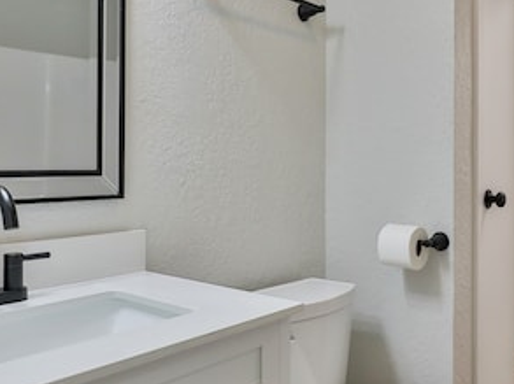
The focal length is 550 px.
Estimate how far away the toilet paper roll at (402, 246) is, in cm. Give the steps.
Opposite edges: (376, 248), (429, 249)
Physical size ~ 16.0 cm
Apparent size = sqrt((429 - 376)**2 + (249 - 248)**2) = 53 px
Distance from the camera = focal length * physical size / apparent size = 550 * 16.0 / 53 = 166.0 cm
